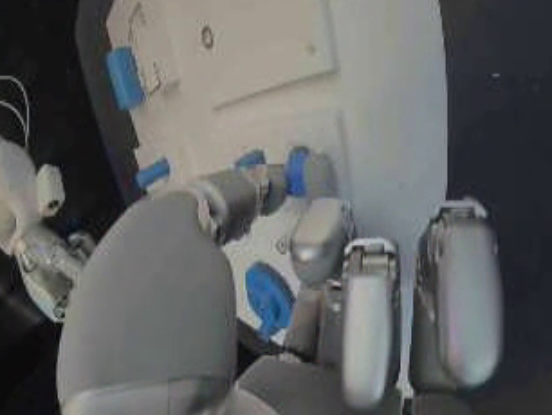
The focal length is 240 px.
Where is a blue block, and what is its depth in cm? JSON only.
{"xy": [119, 64], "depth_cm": 23.3}
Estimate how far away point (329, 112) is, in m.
0.124
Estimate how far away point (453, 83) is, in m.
0.083
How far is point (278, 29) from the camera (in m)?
0.119
